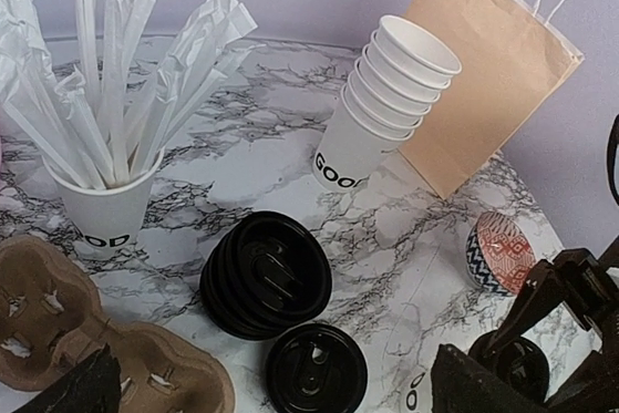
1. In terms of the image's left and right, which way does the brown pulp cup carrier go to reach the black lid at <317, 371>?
Right.
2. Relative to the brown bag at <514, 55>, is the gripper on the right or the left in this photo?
Left.
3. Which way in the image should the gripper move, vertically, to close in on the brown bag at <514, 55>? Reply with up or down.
Up.
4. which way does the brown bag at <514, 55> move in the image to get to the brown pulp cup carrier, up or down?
Down.
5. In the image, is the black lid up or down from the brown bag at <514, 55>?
Down.
